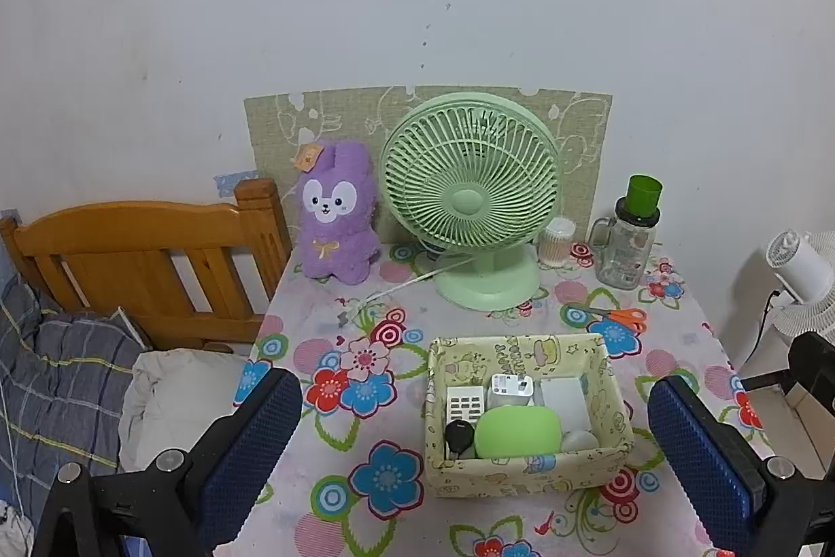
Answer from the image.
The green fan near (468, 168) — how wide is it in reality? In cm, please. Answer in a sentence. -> The real width of the green fan near (468, 168) is roughly 21.3 centimetres.
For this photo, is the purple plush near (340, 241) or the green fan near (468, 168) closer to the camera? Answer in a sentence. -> The nearer to the camera, of the purple plush near (340, 241) and the green fan near (468, 168), is the green fan.
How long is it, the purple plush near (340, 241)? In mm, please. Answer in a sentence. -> The actual length of the purple plush near (340, 241) is close to 218 millimetres.
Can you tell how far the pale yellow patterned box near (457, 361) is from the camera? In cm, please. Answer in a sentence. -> The estimated depth of the pale yellow patterned box near (457, 361) from the camera is 46.8 centimetres.
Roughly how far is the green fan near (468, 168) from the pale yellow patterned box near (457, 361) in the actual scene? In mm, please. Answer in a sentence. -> The green fan near (468, 168) and the pale yellow patterned box near (457, 361) sit about 217 millimetres from each other.
